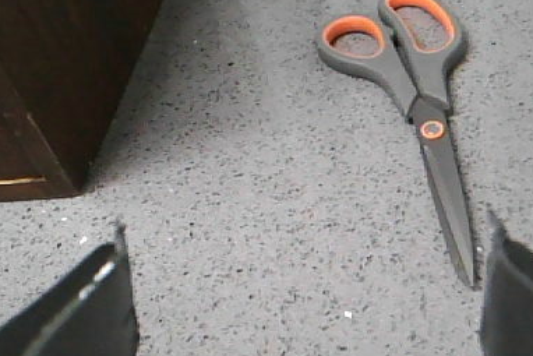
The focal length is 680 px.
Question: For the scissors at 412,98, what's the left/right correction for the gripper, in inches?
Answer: right 2.1

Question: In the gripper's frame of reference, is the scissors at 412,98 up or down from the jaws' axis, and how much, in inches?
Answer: down 1.8

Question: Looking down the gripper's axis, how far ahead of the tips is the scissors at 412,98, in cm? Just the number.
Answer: 22.0

